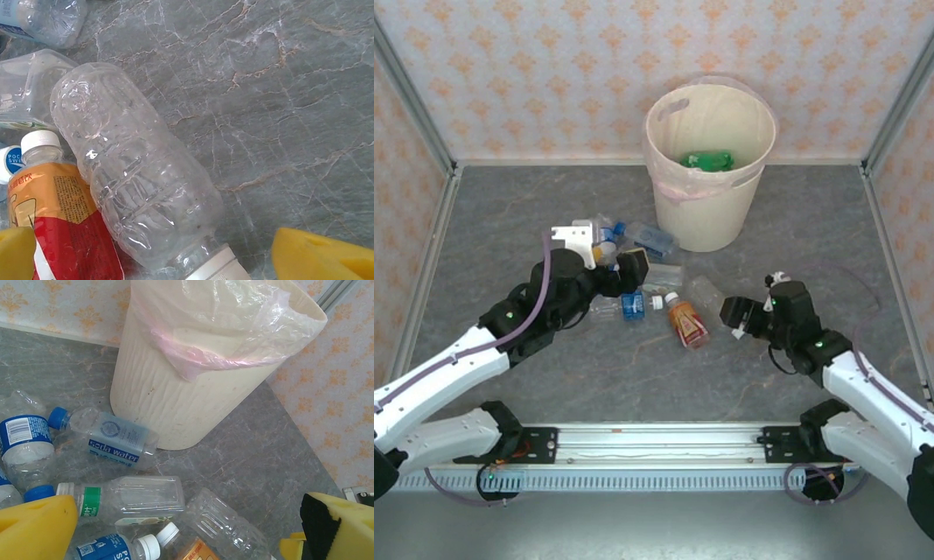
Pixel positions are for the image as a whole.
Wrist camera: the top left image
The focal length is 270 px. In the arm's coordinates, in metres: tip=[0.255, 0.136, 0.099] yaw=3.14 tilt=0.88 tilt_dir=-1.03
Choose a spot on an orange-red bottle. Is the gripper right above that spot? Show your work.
Orange-red bottle: pixel (64, 238)
Where the gripper would land: (202, 233)
Offset right in the image ≈ -0.082 m
Offset up in the image ≈ -0.006 m
Image right, in the arm's axes = (cos(yaw), sin(yaw)) = (cos(3.14), sin(3.14)) = (-1.000, 0.002)
Image up, in the arm's axes = (-sin(yaw), cos(yaw)) = (-0.002, -1.000)
Move = offset right × image right + offset up × image up = -0.082 × (-1.000, 0.002) + (-0.006) × (-0.002, -1.000) = (0.082, 0.006) m
New position = tip + move = (0.255, 0.136) + (0.082, 0.006) = (0.337, 0.142) m
Distance to move = √(0.082² + 0.006²) = 0.082 m
Lined up (within 0.02 m)? 0.082 ≥ 0.02, so no
